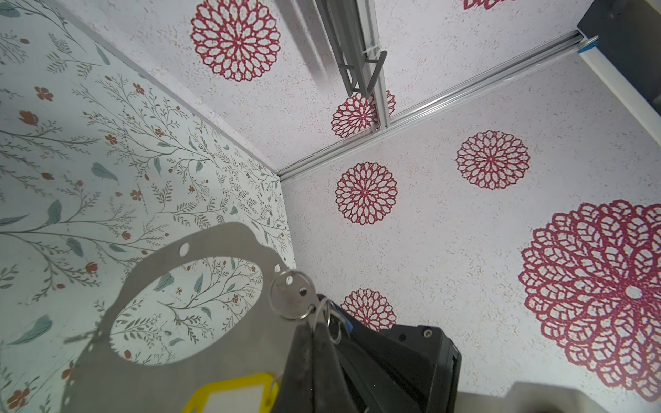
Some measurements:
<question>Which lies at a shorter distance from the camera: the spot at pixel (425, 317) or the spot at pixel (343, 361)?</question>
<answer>The spot at pixel (343, 361) sits closer.</answer>
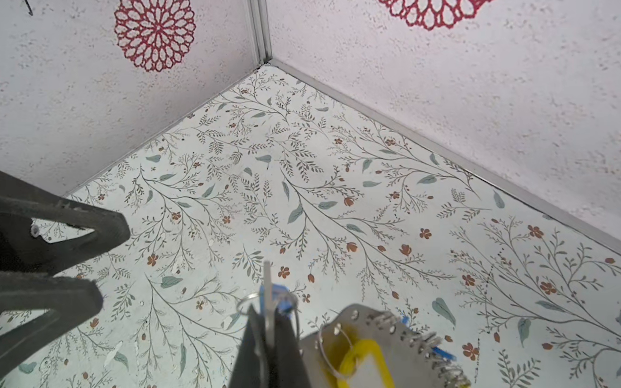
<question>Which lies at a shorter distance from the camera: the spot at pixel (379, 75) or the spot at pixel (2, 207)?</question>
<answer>The spot at pixel (2, 207) sits closer.</answer>
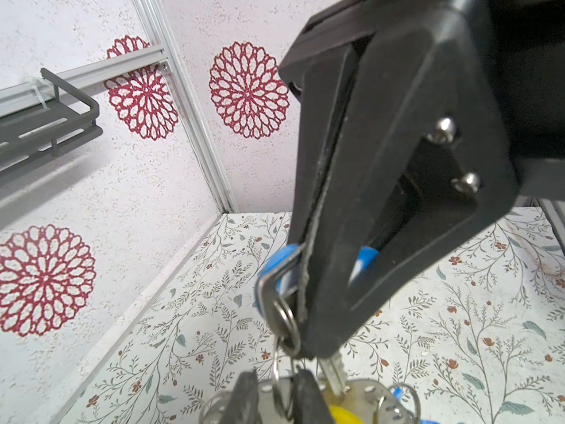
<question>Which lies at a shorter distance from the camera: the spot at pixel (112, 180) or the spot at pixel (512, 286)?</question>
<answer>The spot at pixel (512, 286) sits closer.</answer>
